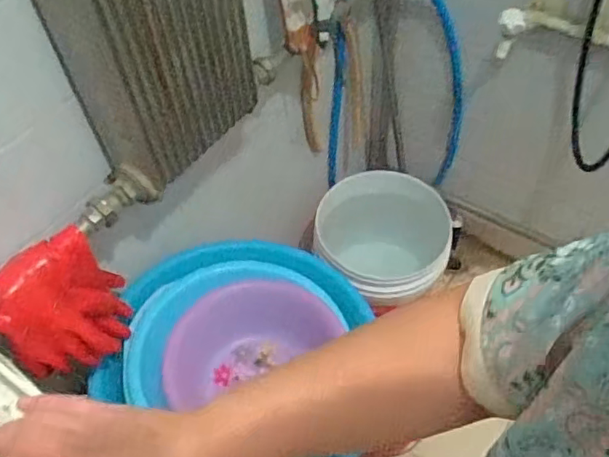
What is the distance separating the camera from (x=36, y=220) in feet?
2.591

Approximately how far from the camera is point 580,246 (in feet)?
1.145

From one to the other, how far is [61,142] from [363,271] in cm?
82.5

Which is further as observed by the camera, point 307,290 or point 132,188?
point 307,290

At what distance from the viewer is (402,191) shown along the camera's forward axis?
4.571ft

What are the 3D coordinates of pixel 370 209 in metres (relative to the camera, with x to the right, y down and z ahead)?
(0.157, -0.046, 1.376)

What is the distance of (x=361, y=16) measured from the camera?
112.6 centimetres

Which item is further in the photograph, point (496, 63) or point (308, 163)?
point (308, 163)

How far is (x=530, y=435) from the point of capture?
0.319 m

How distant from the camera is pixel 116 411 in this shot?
0.388 meters

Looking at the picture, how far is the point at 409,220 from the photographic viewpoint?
1417 mm

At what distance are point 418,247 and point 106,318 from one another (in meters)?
0.822

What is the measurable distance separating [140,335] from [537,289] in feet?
2.404

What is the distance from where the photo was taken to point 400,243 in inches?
56.31

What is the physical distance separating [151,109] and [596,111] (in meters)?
0.852

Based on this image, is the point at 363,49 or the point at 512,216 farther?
the point at 512,216

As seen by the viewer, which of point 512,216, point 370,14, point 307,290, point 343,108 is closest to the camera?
point 307,290

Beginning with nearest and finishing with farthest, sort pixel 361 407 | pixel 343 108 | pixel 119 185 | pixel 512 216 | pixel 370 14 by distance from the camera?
pixel 361 407 < pixel 119 185 < pixel 370 14 < pixel 343 108 < pixel 512 216

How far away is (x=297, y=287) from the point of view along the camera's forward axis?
1.008 meters

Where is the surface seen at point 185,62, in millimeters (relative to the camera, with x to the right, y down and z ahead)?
(-160, -222, 781)

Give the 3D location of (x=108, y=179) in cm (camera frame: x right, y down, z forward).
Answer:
(-29.6, -7.4, 87.9)

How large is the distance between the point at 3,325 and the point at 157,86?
358 millimetres

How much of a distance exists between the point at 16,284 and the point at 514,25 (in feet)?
2.987
